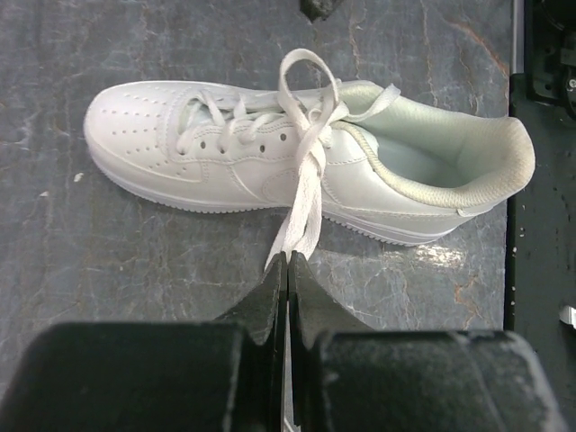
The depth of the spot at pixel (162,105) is 22.6 cm.
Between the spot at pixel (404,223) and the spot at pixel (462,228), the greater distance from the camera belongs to the spot at pixel (462,228).
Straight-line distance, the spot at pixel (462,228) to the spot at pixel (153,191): 24.5 cm.
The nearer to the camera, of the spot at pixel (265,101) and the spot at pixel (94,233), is the spot at pixel (265,101).
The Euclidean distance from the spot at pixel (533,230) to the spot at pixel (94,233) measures 35.6 cm.
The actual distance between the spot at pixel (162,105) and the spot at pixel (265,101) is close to 7.0 cm.
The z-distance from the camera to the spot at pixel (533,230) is 29.7 cm.
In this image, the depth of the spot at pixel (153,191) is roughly 24.7 cm.
